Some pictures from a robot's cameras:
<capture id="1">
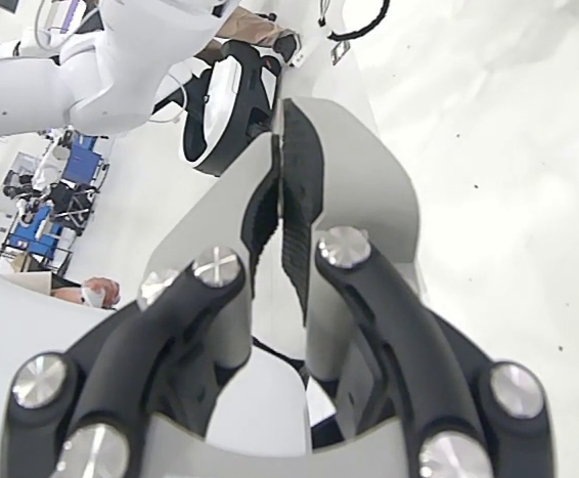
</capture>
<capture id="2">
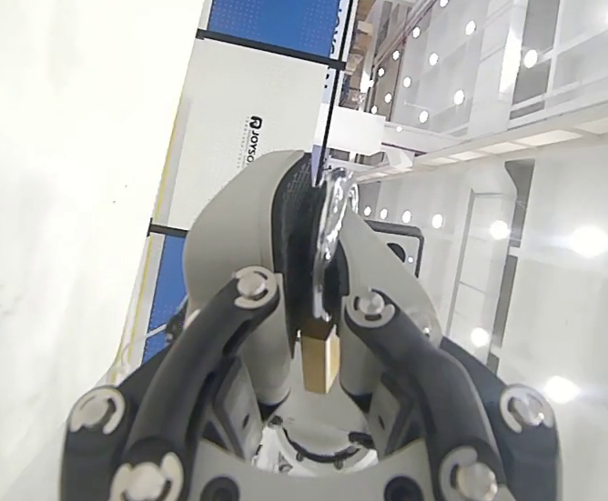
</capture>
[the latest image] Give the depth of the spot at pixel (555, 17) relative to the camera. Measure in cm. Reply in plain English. Maybe 774.8 cm.
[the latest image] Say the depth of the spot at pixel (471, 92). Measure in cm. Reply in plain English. Depth: 941.8 cm.
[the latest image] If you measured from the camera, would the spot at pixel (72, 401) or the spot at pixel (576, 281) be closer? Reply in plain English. The spot at pixel (72, 401) is nearer.
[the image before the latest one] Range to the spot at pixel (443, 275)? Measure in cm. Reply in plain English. About 35.3 cm from the camera.
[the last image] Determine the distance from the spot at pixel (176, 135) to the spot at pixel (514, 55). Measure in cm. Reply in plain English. The distance is about 803.4 cm.
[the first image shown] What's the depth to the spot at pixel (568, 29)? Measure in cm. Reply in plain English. Around 29.9 cm.
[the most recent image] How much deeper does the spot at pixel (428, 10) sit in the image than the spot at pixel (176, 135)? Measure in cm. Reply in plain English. 603.6 cm.
